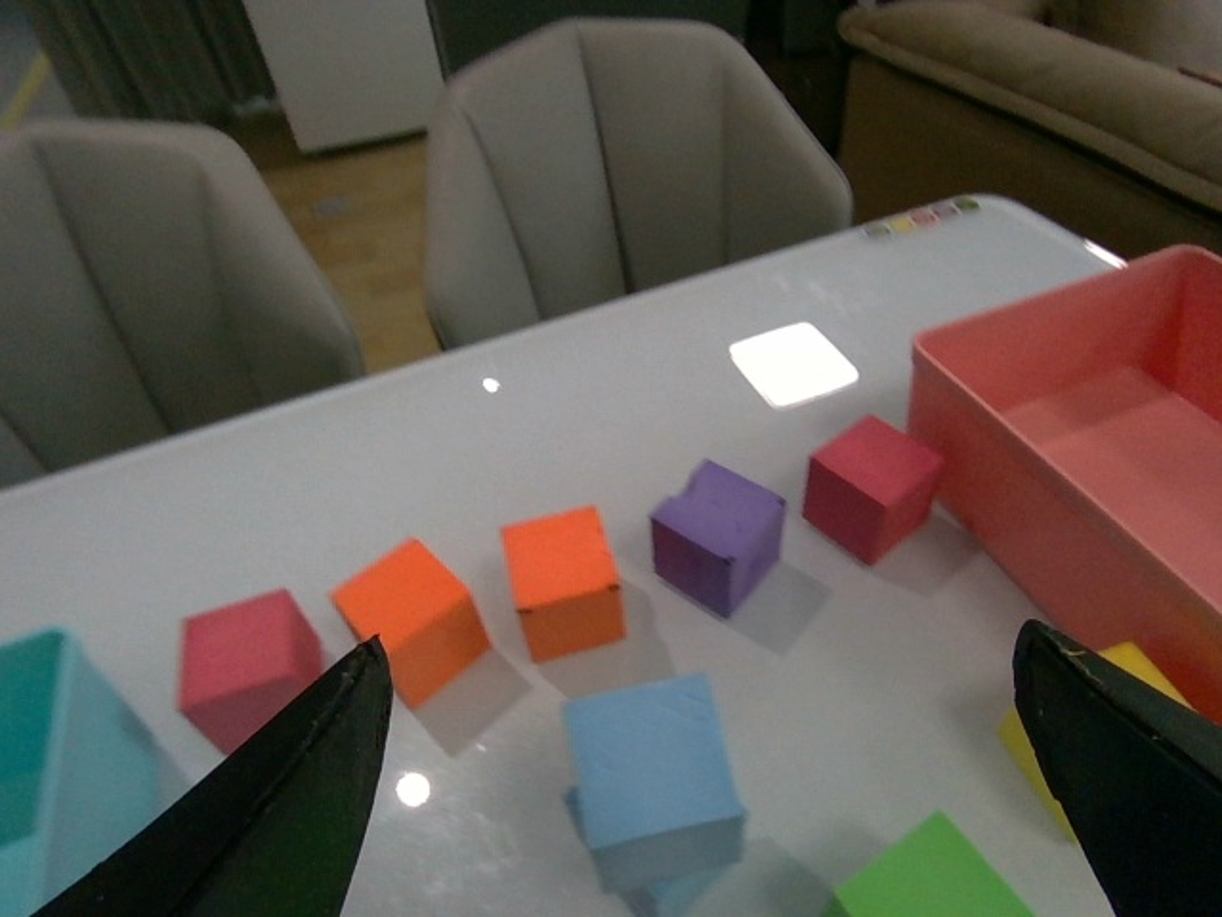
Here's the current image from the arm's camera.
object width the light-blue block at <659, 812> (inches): 2.4
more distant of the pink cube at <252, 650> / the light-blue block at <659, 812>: pink cube
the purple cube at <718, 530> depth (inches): 17.3
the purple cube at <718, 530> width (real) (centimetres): 7.9
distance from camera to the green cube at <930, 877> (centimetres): 30.2
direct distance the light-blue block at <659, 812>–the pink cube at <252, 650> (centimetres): 24.2
